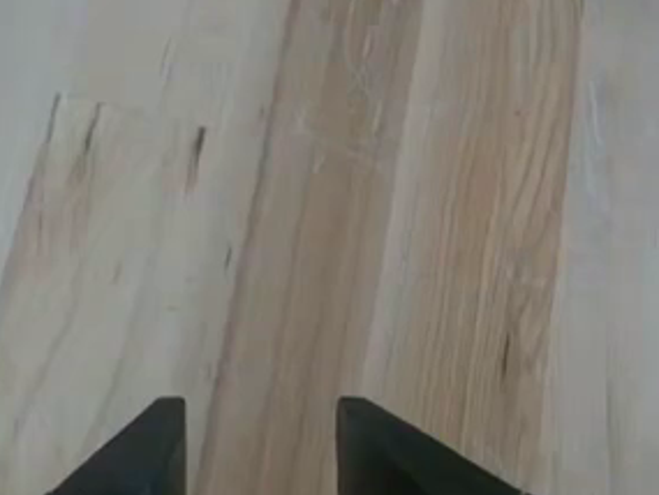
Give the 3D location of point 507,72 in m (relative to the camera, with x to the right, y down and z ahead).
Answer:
(0.046, -0.046, 0.212)

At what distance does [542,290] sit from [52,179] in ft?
0.404

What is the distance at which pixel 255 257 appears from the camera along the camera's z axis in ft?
0.594

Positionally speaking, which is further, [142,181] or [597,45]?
[597,45]

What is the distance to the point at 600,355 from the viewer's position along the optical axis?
0.194 metres

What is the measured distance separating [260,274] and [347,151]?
0.130ft

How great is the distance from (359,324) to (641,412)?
7.1 centimetres

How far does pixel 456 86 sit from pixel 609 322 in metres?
0.071

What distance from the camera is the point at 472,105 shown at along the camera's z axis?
0.678 ft

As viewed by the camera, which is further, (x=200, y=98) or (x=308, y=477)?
(x=200, y=98)

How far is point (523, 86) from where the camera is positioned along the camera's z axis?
0.212 metres

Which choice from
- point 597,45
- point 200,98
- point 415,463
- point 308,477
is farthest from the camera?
point 597,45

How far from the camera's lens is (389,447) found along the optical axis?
0.088m

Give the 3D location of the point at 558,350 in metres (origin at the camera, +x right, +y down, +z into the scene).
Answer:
(0.054, 0.025, 0.192)

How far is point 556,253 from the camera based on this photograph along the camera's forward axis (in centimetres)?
19.9

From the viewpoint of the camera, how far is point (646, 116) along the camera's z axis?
0.713ft

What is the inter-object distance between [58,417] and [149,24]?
102mm

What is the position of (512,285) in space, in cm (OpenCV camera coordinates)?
(4.4, 1.0, 19.4)

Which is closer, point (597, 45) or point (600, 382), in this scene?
point (600, 382)

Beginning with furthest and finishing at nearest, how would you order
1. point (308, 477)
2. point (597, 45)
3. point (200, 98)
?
point (597, 45), point (200, 98), point (308, 477)

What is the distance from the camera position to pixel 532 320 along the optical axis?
0.631ft

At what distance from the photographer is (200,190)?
0.182 metres

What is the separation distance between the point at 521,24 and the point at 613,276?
0.072m
